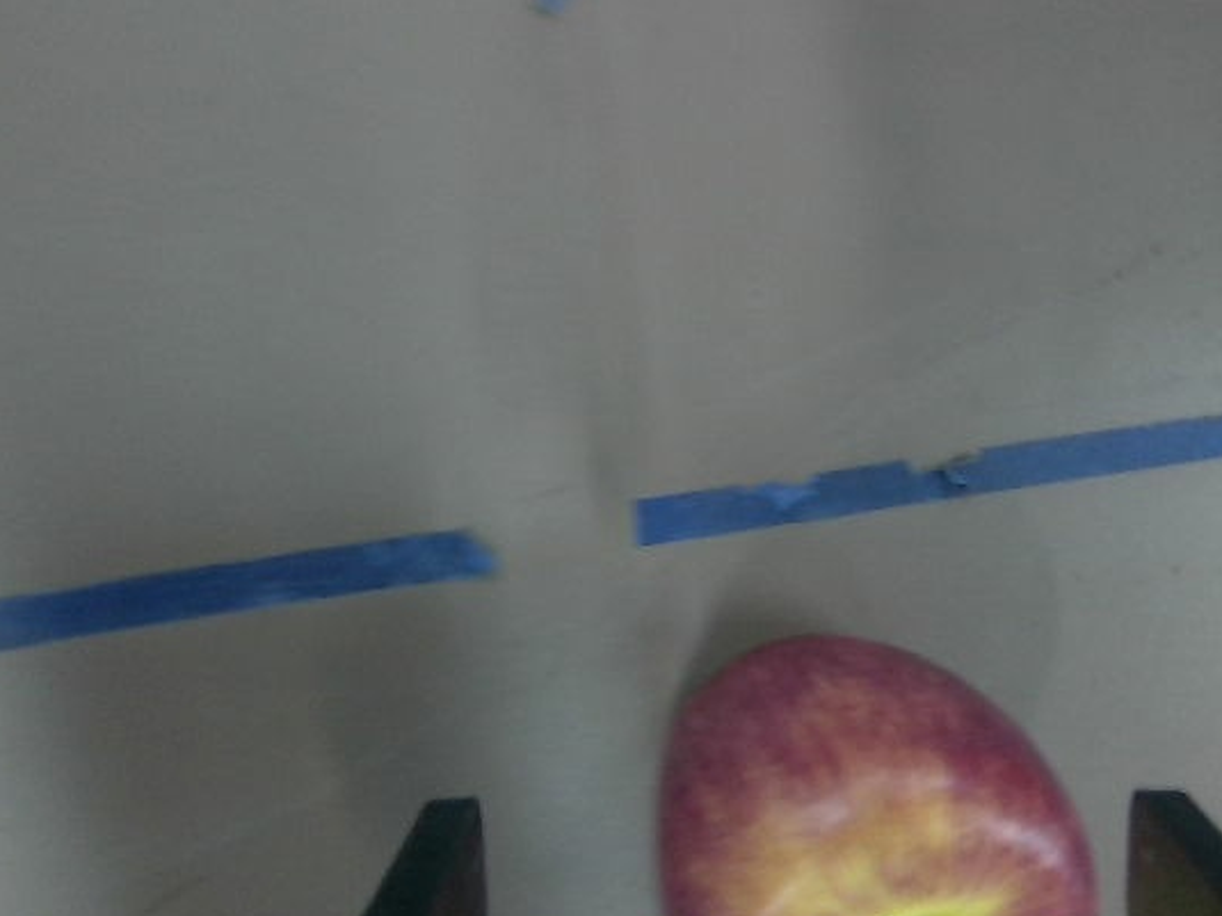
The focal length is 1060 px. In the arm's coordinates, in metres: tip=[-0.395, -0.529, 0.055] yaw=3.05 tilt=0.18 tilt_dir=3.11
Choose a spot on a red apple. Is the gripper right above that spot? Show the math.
Red apple: pixel (864, 828)
Where the gripper would land: (781, 786)
Offset right in the picture ≈ 0.012 m
Offset up in the picture ≈ -0.005 m
Picture right, in the arm's axes = (cos(yaw), sin(yaw)) = (cos(3.05), sin(3.05)) = (-0.996, 0.091)
Picture up, in the arm's axes = (-sin(yaw), cos(yaw)) = (-0.091, -0.996)
Move = offset right · picture right + offset up · picture up = 0.012 · (-0.996, 0.091) + (-0.005) · (-0.091, -0.996) = (-0.011, 0.006) m
Target = tip + move = (-0.395, -0.529) + (-0.011, 0.006) = (-0.406, -0.523) m
Distance to move = √((-0.011)² + 0.006²) = 0.013 m
Lined up (within 0.02 m)? 0.013 < 0.02, so yes
